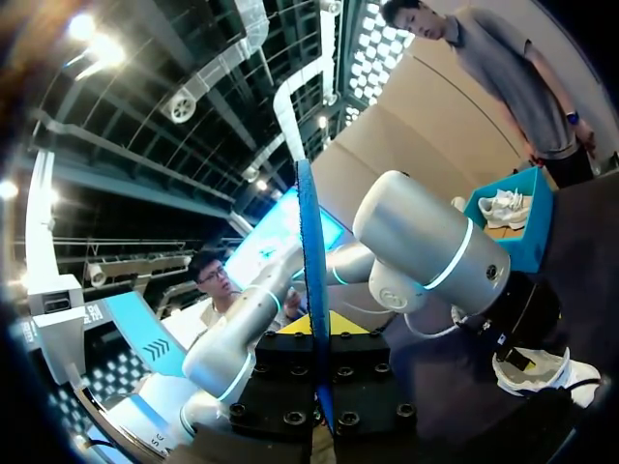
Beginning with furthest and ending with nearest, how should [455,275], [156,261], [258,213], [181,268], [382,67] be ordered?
[258,213]
[181,268]
[156,261]
[382,67]
[455,275]

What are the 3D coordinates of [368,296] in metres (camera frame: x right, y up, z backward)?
(0.459, -0.605, -2.007)

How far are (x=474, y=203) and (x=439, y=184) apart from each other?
1506mm

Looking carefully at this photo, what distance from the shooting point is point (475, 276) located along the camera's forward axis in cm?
16.1

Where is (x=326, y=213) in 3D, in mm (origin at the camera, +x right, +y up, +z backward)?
(28, 232, -1916)

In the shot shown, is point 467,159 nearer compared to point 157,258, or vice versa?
point 467,159

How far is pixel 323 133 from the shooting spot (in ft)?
23.934

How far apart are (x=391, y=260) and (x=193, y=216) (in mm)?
7361

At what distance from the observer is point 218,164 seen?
603.8 centimetres

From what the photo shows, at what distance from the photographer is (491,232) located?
0.609 m

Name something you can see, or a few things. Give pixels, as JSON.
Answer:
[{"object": "insole", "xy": [311, 251]}]

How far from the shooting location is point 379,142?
1977 millimetres

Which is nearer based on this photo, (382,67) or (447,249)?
(447,249)

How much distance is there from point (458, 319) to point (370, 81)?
22.852 feet

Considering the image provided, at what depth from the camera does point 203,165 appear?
5.527m

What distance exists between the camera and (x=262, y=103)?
17.606 feet

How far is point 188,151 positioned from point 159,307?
5126mm

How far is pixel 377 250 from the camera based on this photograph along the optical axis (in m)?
0.211
